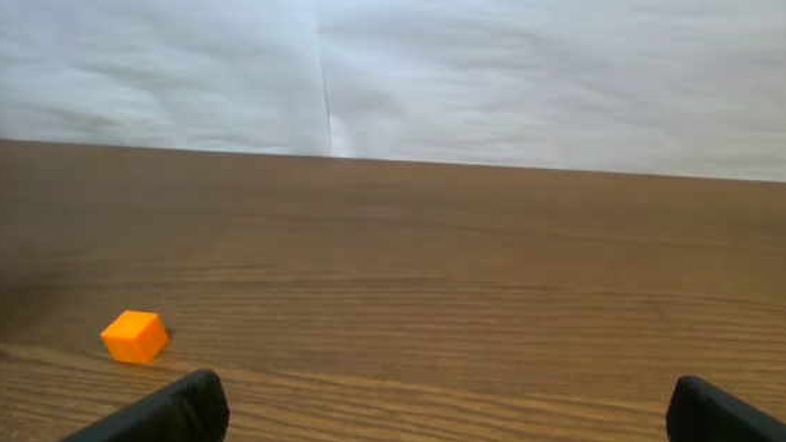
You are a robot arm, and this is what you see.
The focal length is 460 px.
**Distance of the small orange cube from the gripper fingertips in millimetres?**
310

